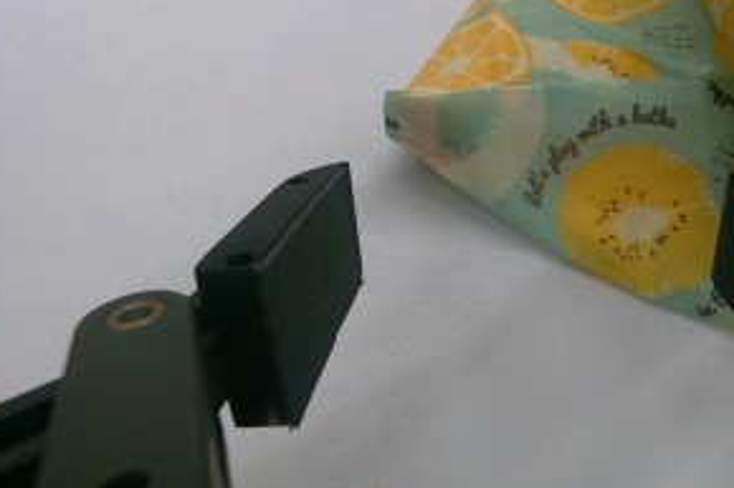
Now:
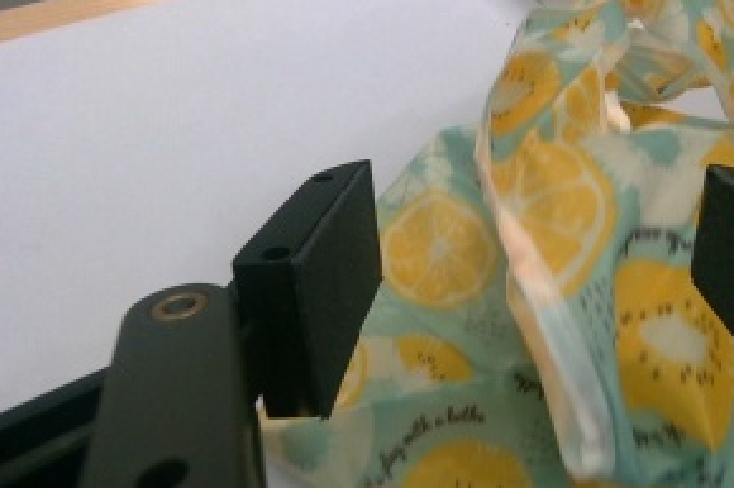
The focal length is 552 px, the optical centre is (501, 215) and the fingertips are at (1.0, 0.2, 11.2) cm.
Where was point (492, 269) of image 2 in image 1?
out of view
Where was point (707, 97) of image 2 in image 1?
out of view
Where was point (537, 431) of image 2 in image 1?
out of view
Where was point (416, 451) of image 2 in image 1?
[590, 149]
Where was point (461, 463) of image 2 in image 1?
[638, 169]
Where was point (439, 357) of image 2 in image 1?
[617, 60]
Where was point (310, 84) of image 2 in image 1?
out of view
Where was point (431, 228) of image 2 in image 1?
out of view
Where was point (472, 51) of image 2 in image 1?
out of view
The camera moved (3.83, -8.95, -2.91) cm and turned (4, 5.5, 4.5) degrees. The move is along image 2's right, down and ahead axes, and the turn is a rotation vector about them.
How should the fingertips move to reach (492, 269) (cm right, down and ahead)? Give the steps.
Match in image 1: out of view, so can't triangulate
Depth by eye ≈ 22.6 cm
Right of the camera = (x − centre x) × depth / focal length = (492 − 501) × 22.6 / 552 = -0.4 cm
Down from the camera = (y − centre y) × depth / focal length = (269 − 215) × 22.6 / 552 = 2.2 cm
From the fingertips = (right, down, depth) − fingertips = (-0.4, 2.2, 22.6) − (1.0, 0.2, 11.2) = (-1.4, 2.0, 11.4) cm
Would the fingertips close on that exact spot? no
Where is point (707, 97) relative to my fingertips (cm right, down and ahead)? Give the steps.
Match in image 1: out of view, so can't triangulate
Depth by eye ≈ 33.1 cm
Right of the camera = (x − centre x) × depth / focal length = (707 − 501) × 33.1 / 552 = 12.4 cm
Down from the camera = (y − centre y) × depth / focal length = (97 − 215) × 33.1 / 552 = -7.1 cm
From the fingertips = (right, down, depth) − fingertips = (12.4, -7.1, 33.1) − (1.0, 0.2, 11.2) = (11.4, -7.3, 21.9) cm
Would the fingertips close on that exact spot? no
